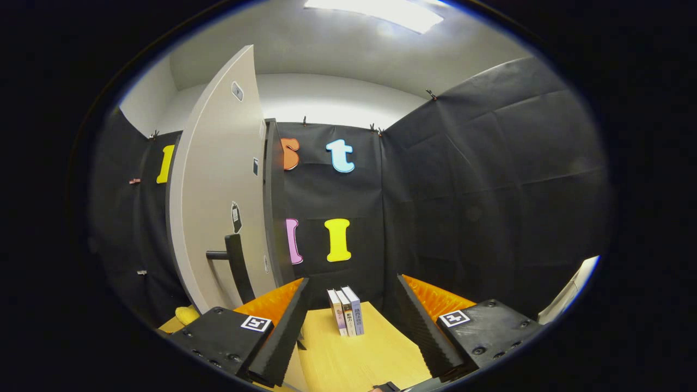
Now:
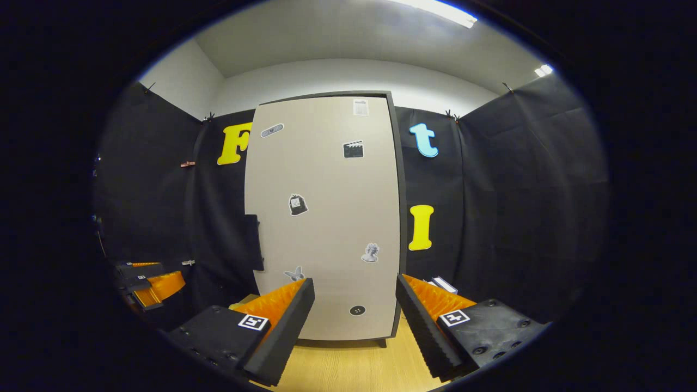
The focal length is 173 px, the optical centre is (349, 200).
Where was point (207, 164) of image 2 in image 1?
[149, 181]
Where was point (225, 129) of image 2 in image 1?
[164, 148]
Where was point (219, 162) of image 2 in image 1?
[157, 180]
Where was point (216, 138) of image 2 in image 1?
[157, 156]
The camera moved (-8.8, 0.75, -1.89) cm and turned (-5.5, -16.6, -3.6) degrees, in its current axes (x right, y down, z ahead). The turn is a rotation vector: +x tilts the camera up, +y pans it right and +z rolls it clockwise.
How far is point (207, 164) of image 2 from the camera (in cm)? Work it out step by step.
In image 1: (149, 181)
Lens distortion: too large to triangulate
Depth ≈ 78.2 cm
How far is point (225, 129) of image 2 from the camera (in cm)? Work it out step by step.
In image 1: (164, 148)
Lens distortion: too large to triangulate
Depth ≈ 84.0 cm
